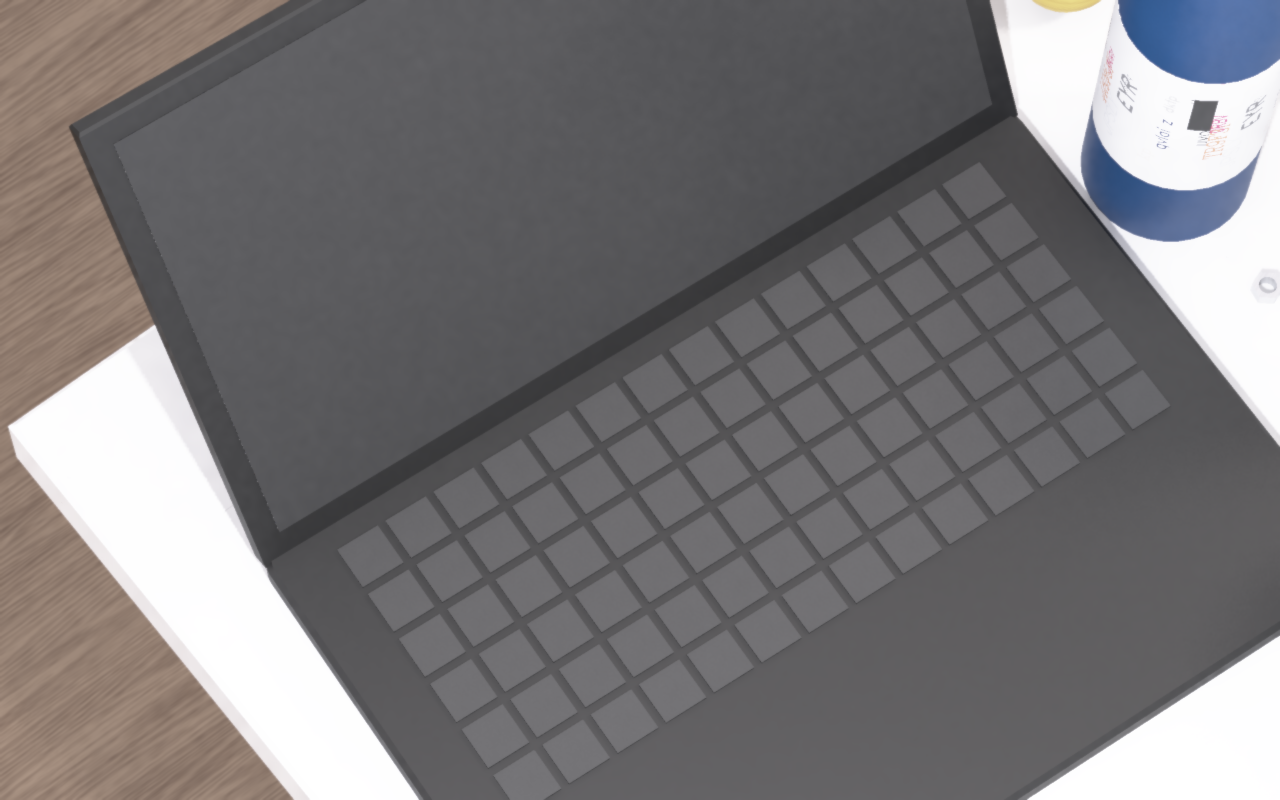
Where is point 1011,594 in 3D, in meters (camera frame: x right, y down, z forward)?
(0.123, 0.065, 1.463)

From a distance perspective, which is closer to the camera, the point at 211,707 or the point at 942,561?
the point at 942,561

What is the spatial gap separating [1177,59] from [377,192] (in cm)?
26.0

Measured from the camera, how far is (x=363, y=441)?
1.458 metres

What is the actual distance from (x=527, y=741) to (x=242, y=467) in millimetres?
129

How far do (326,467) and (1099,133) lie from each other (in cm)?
28.7

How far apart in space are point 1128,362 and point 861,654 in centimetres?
14.1

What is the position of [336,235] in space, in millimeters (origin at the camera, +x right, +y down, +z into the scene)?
(-97, -53, 1409)

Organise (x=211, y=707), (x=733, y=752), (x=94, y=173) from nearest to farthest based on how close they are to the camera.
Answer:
(x=94, y=173)
(x=733, y=752)
(x=211, y=707)

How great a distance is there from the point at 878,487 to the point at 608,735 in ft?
0.415

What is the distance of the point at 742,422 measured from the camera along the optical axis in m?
1.487

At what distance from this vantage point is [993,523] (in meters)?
1.474

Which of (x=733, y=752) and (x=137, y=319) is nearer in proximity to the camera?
(x=733, y=752)

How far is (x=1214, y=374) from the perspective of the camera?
1.497 metres

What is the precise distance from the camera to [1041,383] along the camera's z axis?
1.494 m

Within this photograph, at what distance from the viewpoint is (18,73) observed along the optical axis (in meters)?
2.325

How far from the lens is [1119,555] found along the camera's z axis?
1.470 meters

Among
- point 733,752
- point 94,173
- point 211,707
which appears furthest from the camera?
point 211,707

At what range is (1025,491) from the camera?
147.7cm

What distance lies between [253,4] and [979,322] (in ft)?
3.011

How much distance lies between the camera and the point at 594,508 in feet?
4.831

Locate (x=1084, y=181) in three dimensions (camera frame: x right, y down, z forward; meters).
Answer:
(0.155, -0.076, 1.538)
